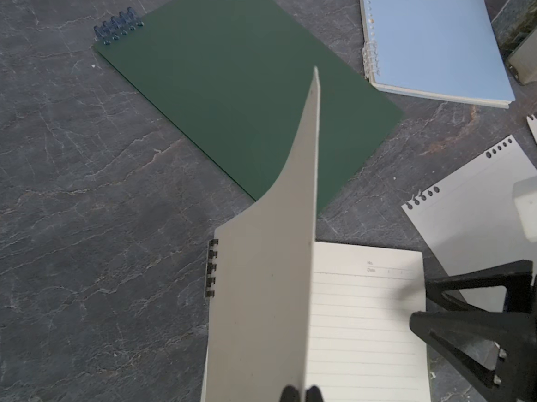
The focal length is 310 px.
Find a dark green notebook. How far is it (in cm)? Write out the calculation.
Pixel: (220, 58)
Edge pixels: (163, 6), (351, 176)
Size in the image = √((351 - 163)² + (176 - 6)²) = 253 px
Actual size ≈ 26.3 cm
Distance = focal length · actual size / size in the image = 310 · 26.3 / 253 = 32.2 cm
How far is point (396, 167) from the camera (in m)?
0.323
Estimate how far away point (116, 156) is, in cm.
27.0
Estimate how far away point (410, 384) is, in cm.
25.4
